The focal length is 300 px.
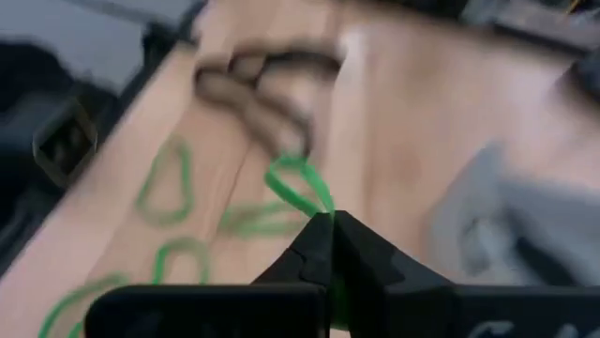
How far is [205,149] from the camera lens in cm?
26.6

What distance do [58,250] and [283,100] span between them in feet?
0.745

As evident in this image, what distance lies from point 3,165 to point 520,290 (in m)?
0.263

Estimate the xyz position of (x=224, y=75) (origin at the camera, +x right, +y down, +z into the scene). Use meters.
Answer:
(-0.083, -0.102, 0.327)

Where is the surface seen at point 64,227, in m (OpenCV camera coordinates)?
(-0.161, 0.039, 0.204)

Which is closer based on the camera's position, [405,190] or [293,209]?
[293,209]

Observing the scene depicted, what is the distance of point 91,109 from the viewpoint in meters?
0.229

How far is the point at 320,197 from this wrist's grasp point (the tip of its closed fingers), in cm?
15.2

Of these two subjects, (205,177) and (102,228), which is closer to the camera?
(102,228)

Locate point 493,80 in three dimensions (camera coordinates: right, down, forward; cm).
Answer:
(28.4, -13.3, 44.5)

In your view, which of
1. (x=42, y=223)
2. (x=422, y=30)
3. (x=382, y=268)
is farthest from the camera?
(x=422, y=30)

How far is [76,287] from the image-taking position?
18.6 centimetres

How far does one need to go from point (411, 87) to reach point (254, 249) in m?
0.291

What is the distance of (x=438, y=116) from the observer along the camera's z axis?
14.33 inches

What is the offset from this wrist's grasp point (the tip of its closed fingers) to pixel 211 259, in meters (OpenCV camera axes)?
(-0.074, 0.044, 0.103)

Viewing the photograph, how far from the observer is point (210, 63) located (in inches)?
13.16

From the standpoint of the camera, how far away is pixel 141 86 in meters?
0.293

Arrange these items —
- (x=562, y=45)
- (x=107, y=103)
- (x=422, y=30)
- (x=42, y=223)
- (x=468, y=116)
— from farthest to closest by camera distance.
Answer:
(x=562, y=45) → (x=422, y=30) → (x=468, y=116) → (x=107, y=103) → (x=42, y=223)

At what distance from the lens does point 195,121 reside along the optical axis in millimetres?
282

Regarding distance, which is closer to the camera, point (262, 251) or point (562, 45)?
point (262, 251)

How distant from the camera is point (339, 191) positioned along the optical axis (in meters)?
0.270

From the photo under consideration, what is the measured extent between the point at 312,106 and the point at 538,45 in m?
0.473

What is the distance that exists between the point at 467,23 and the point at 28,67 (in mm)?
606

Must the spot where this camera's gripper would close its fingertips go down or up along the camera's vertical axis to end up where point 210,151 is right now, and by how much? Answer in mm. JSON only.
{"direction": "up", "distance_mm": 35}

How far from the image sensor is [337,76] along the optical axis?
0.369 metres

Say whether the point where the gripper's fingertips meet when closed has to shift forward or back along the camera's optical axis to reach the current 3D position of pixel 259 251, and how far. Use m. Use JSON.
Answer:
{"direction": "forward", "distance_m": 0.114}

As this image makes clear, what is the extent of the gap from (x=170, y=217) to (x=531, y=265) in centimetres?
29.8
